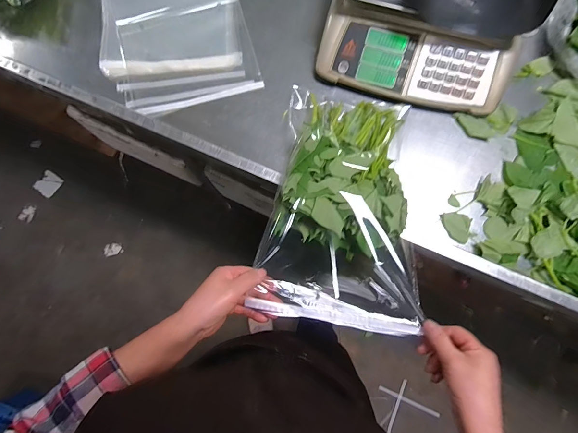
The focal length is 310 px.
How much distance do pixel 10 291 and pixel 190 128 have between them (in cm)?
118.5

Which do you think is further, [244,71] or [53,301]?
[53,301]

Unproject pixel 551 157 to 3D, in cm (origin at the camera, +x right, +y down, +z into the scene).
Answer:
(49.4, -11.1, 58.7)

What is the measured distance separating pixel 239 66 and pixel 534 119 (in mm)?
570

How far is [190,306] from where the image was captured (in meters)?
0.367

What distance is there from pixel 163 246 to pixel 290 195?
41.88 inches

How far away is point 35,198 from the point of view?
1278mm

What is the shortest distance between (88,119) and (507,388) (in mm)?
1803

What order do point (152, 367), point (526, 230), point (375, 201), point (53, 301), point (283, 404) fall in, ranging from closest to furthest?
point (283, 404), point (152, 367), point (375, 201), point (526, 230), point (53, 301)

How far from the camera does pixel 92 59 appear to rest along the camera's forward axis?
59.7 cm

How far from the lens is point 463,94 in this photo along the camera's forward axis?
56.3cm

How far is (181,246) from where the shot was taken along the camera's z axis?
1359 millimetres

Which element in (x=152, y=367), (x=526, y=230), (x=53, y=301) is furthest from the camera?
(x=53, y=301)

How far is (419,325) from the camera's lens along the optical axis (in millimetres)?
413

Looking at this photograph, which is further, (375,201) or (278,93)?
(278,93)

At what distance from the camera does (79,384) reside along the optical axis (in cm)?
32.1

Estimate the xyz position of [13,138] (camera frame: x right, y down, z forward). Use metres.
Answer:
(-1.153, -0.329, 1.270)

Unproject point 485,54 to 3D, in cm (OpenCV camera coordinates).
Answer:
(34.3, -28.5, 54.1)

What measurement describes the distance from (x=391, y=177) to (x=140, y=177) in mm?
1134

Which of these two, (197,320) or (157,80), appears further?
(157,80)

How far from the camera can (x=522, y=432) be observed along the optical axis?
1275mm

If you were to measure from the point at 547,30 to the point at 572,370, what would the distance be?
128.4 centimetres

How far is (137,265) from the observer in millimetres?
1311
